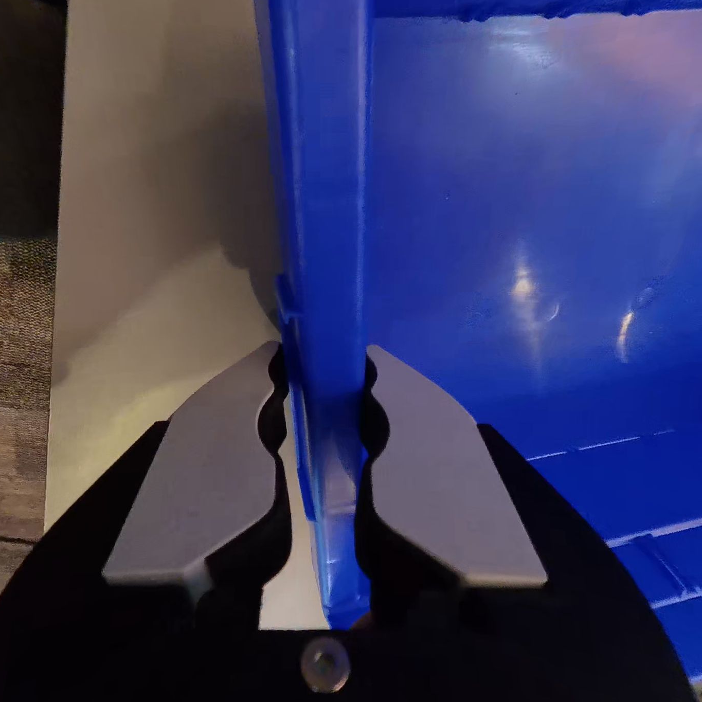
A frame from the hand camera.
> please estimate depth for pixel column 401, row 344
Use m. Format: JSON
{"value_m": 0.162}
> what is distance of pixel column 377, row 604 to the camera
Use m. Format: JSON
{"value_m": 0.129}
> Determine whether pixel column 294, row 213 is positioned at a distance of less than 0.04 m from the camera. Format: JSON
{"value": false}
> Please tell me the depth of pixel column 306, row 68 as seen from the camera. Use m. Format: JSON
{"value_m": 0.069}
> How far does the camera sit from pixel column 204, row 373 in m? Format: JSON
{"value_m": 0.150}
